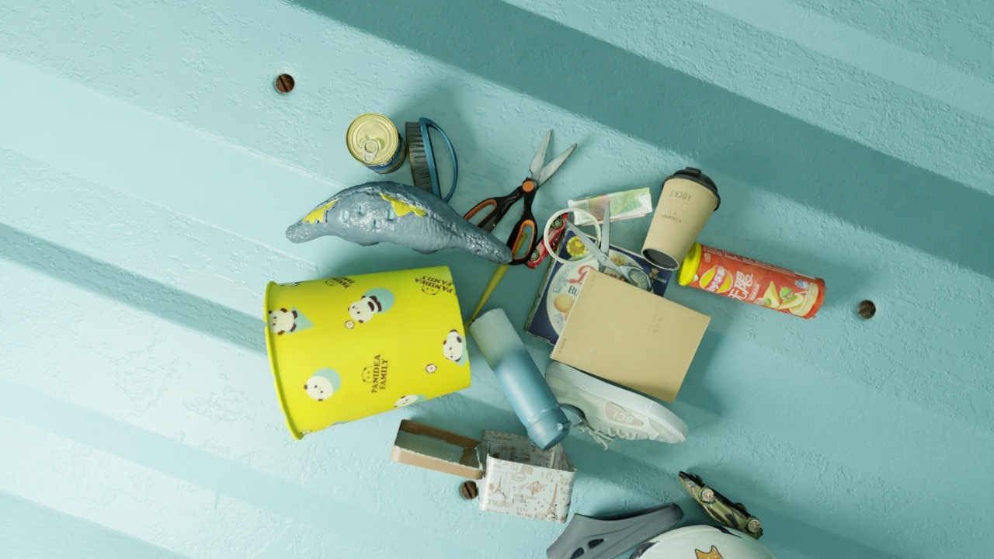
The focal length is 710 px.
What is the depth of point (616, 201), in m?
1.090
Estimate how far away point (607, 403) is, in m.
1.055
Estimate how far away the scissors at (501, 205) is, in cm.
110.7
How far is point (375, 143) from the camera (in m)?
1.030
